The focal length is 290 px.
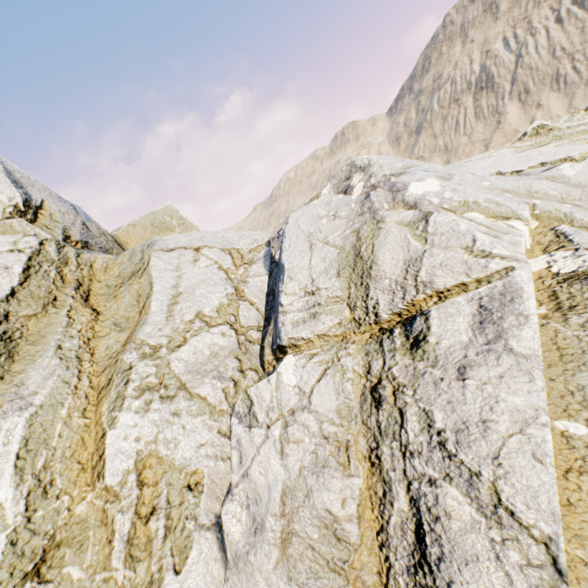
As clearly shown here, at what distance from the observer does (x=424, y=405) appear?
3.54m

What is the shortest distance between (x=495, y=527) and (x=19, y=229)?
9862 millimetres

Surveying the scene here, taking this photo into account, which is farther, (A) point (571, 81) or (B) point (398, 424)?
(A) point (571, 81)

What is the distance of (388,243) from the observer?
16.0 feet

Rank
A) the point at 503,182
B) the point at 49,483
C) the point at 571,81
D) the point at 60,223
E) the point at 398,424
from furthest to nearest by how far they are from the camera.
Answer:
the point at 571,81 → the point at 60,223 → the point at 503,182 → the point at 49,483 → the point at 398,424

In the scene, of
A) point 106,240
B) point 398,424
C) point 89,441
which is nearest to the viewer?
point 398,424

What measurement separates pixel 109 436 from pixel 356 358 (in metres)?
4.15

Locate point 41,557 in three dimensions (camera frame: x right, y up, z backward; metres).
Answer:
(-3.31, -3.46, -3.86)

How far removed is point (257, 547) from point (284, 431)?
142 cm

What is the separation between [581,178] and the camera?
5.39 m

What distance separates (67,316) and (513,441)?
7.81m

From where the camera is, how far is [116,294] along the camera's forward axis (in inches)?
283

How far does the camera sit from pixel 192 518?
4340mm

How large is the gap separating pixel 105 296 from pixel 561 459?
868cm

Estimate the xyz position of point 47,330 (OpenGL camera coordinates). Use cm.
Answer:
(-495, -73, -589)

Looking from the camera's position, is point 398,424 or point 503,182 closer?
point 398,424

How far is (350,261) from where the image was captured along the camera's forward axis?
5.35 metres

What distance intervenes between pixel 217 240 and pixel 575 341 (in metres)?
7.61

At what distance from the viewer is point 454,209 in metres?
5.04

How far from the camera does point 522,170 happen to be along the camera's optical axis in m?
14.0

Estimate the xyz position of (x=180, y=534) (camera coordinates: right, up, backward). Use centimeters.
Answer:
(-162, -342, -419)

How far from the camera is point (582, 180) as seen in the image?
536cm
